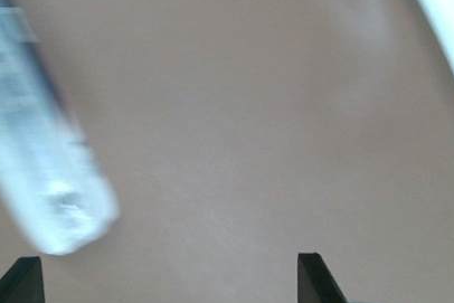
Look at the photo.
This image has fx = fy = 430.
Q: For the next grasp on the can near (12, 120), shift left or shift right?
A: left
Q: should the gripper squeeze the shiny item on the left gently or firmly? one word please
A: gently
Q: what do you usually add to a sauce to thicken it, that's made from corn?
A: cornstarch
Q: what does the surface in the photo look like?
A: plain, smooth and brownish
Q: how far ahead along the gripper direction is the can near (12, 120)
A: 7.2 in
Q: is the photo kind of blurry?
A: yes, it's blurry
